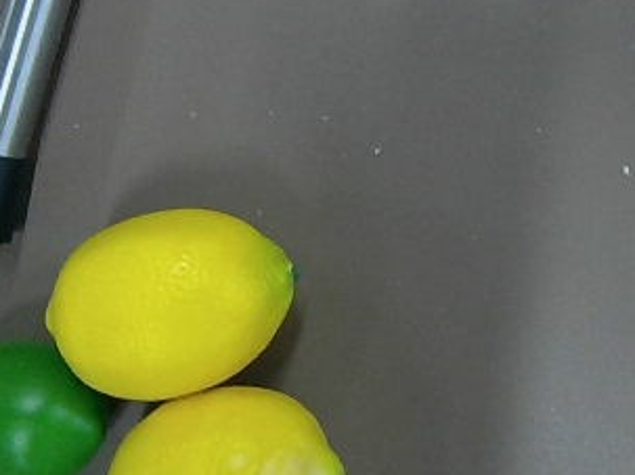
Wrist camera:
### Is the lemon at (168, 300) too wide for the fingers, given they open to 12 cm?
A) Yes B) No
B

### Select right or left: which way should the lemon move to be centred horizontally in this photo?
A) left B) right
B

